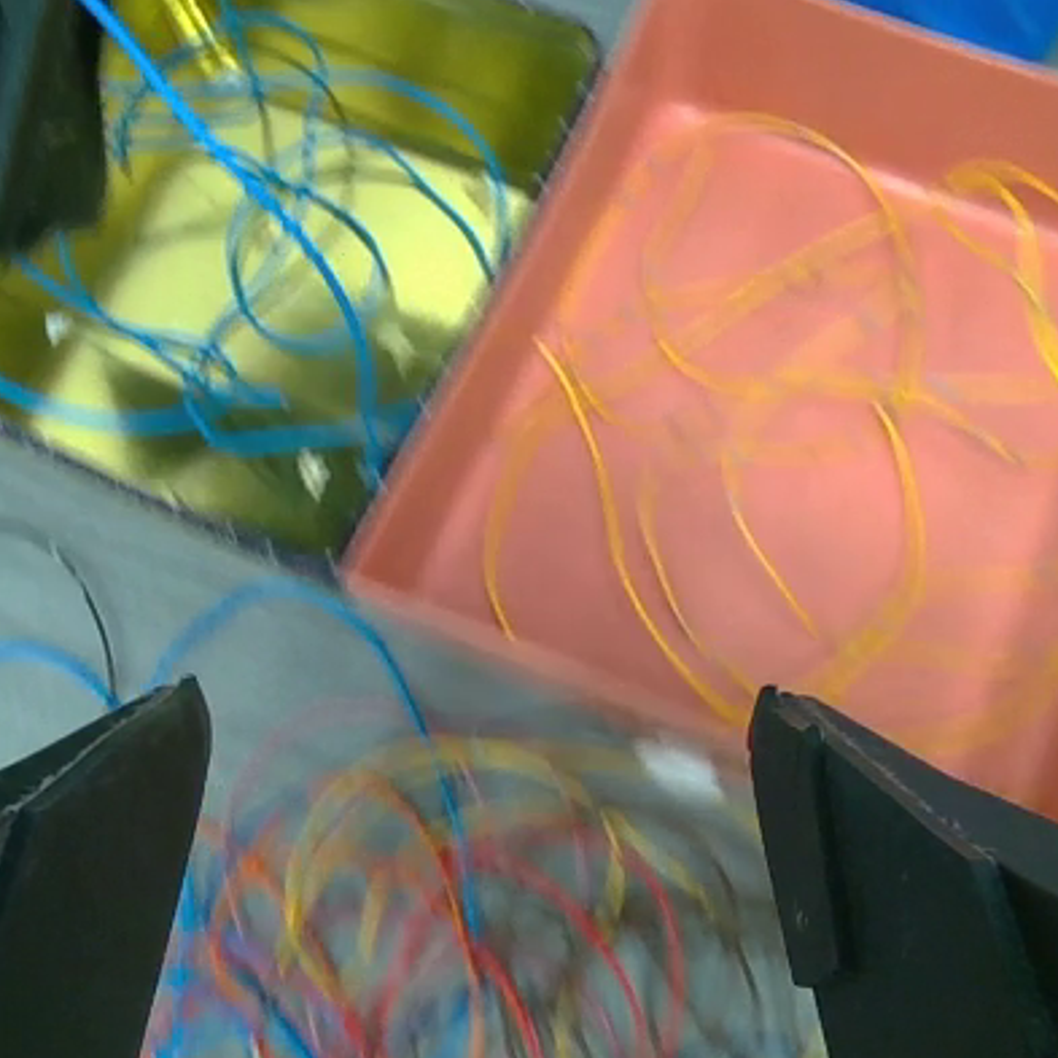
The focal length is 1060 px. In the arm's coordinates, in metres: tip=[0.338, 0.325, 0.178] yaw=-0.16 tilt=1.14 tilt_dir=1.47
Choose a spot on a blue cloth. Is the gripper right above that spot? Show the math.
Blue cloth: at (1008, 4)
Where the gripper would land: (555, 803)
Offset right in the picture ≈ 0.141 m
Offset up in the picture ≈ 0.237 m
Picture right, in the arm's axes = (cos(yaw), sin(yaw)) = (cos(-0.16), sin(-0.16)) = (0.987, -0.159)
Picture up, in the arm's axes = (-sin(yaw), cos(yaw)) = (0.159, 0.987)
Move = offset right · picture right + offset up · picture up = 0.141 · (0.987, -0.159) + 0.237 · (0.159, 0.987) = (0.177, 0.211) m
New position = tip + move = (0.338, 0.325) + (0.177, 0.211) = (0.515, 0.536) m
Distance to move = √(0.177² + 0.211²) = 0.275 m
Lined up (within 0.02 m)? 0.275 ≥ 0.02, so no
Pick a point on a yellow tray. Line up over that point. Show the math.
Yellow tray: at (510, 65)
Where the gripper would land: (555, 803)
Offset right in the picture ≈ -0.009 m
Offset up in the picture ≈ 0.214 m
Picture right, in the arm's axes = (cos(yaw), sin(yaw)) = (cos(-0.16), sin(-0.16)) = (0.987, -0.159)
Picture up, in the arm's axes = (-sin(yaw), cos(yaw)) = (0.159, 0.987)
Move = offset right · picture right + offset up · picture up = -0.009 · (0.987, -0.159) + 0.214 · (0.159, 0.987) = (0.025, 0.213) m
New position = tip + move = (0.338, 0.325) + (0.025, 0.213) = (0.363, 0.538) m
Distance to move = √(0.025² + 0.213²) = 0.214 m
Lined up to begin with (within 0.02 m)? 0.214 ≥ 0.02, so no
